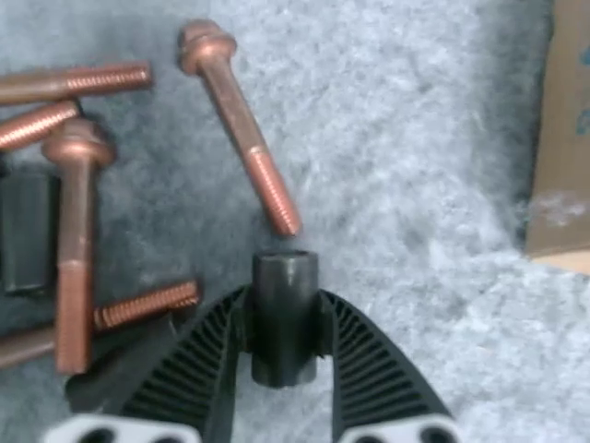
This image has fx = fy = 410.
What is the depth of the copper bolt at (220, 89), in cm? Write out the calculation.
True span ≈ 6.4 cm
Edges: (196, 20), (264, 208)
Span in pixels = √((264 - 196)² + (208 - 20)²) = 200 px
Distance from the camera = focal length × true span / span in pixels = 410 × 6.4 / 200 = 13.1 cm
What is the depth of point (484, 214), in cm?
14.2
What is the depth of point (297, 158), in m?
0.142
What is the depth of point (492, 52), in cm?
15.5
